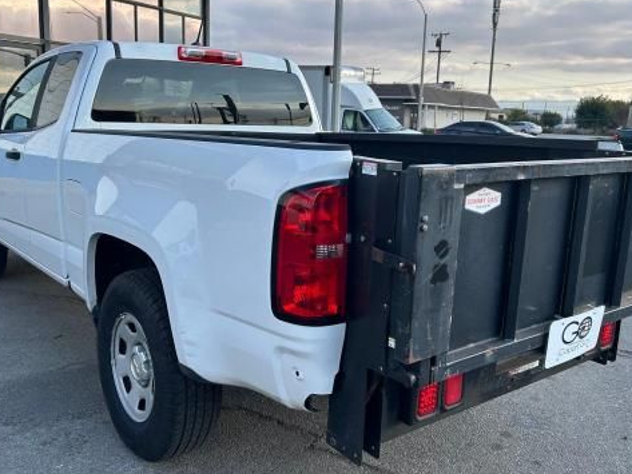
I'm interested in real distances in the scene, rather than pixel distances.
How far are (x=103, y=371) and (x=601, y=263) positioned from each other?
7.98 feet

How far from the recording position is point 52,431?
3.23m

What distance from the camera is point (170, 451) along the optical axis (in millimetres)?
2812

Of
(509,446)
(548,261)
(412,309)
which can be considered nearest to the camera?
(412,309)

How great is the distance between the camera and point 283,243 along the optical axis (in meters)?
2.10

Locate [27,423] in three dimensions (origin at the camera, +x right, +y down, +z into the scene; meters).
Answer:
(-1.54, 0.99, 3.31)

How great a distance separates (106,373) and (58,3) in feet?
46.0

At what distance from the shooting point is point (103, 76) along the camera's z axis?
3.73 metres

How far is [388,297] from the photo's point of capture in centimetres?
205

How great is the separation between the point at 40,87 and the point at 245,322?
118 inches

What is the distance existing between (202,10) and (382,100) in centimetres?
4466

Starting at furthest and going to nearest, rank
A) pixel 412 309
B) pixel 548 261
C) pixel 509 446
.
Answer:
pixel 509 446
pixel 548 261
pixel 412 309

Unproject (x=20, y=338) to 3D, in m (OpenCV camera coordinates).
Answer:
(-2.16, 0.74, 4.53)

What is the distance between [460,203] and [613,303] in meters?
1.17

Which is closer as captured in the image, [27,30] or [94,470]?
[94,470]

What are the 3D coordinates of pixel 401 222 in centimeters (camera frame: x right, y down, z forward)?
(27, -5, 198)

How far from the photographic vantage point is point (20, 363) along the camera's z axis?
4079mm

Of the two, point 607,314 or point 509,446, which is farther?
point 509,446

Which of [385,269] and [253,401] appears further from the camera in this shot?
[253,401]

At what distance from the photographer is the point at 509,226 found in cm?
232

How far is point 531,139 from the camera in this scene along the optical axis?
12.0ft

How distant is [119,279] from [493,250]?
174 centimetres

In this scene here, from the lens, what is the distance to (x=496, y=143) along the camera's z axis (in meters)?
3.66
